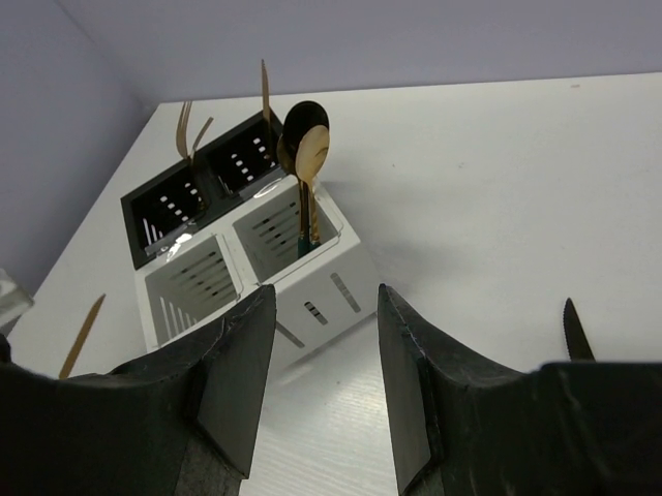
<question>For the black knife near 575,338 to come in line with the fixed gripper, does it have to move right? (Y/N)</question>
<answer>N</answer>
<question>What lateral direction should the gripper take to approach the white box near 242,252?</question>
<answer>Left</answer>
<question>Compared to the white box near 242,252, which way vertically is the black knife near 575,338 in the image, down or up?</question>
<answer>Down</answer>
